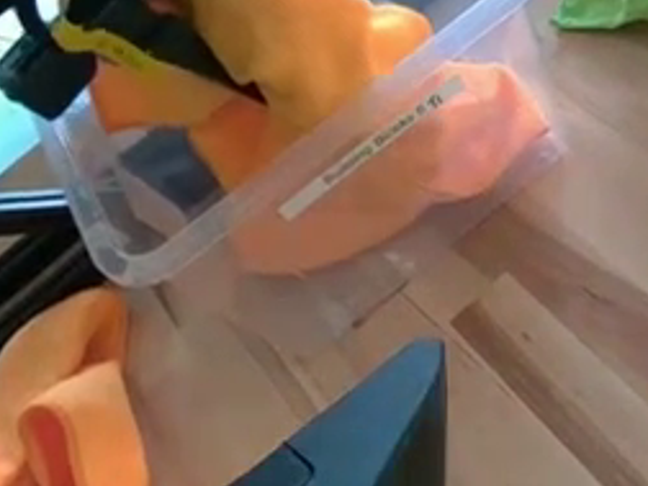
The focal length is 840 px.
[request] For this image, determine the depth of pixel (212, 407). Give it in inches. Reply in plain English.
[reply] The depth is 20.7 inches.
[request] Can you estimate how far pixel (155, 137) is from pixel (579, 201) (inches)? Reply in plain English.
[reply] It's about 9.6 inches.
[request] Distance from pixel (556, 441) to pixel (469, 353) (inches)? Reply in plain English.
[reply] Best guess: 2.9 inches.
[request] Is distance camera to pixel (155, 137) smaller than 40 inches? True or false?
[reply] True
[request] Could you estimate how far pixel (469, 353) is from the camera (inches)? Reply in plain English.
[reply] It's 18.1 inches away.
[request] Which of these two is further from the camera: pixel (556, 441), pixel (579, 201)? Reply in plain English.
[reply] It's pixel (579, 201).
